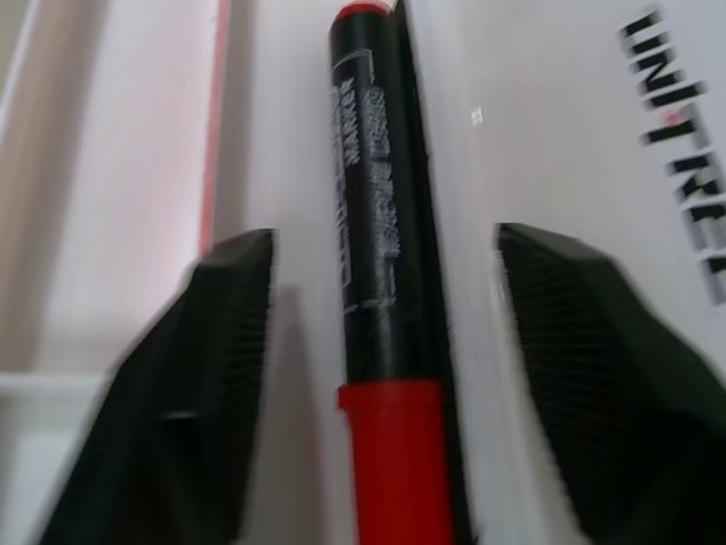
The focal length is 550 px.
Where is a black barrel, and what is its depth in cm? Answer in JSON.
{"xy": [379, 244], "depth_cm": 11.0}
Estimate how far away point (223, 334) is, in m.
0.070
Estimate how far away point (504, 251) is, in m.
0.104
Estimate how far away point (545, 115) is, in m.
0.113
